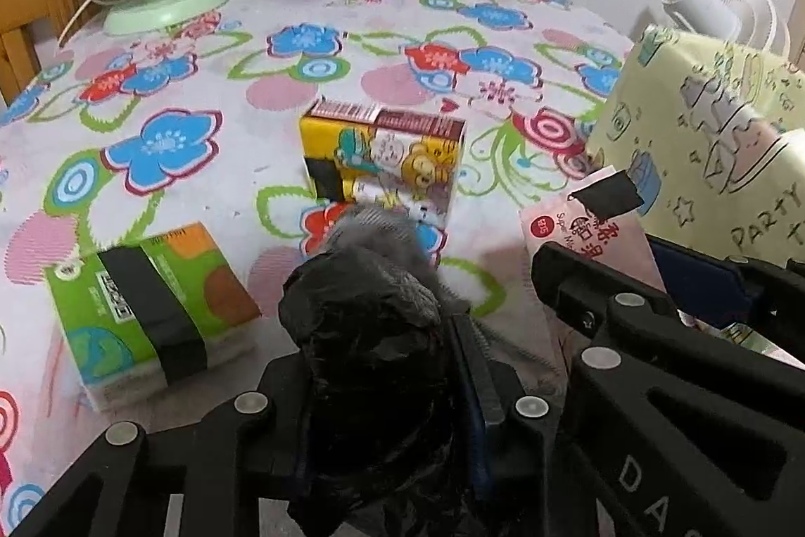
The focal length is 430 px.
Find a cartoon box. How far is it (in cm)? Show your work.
Location: (395, 159)
Opposite edges: (303, 143), (456, 174)
Size in the image = √((456 - 303)² + (174 - 143)²) = 156 px
Actual size ≈ 7.2 cm
Distance = focal length × actual size / size in the image = 430 × 7.2 / 156 = 19.8 cm
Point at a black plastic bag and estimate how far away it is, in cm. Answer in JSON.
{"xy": [388, 467], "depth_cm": 7.6}
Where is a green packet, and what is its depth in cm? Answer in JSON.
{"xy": [157, 311], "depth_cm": 13.0}
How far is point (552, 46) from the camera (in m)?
0.392
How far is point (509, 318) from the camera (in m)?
0.175
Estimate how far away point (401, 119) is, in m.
0.187
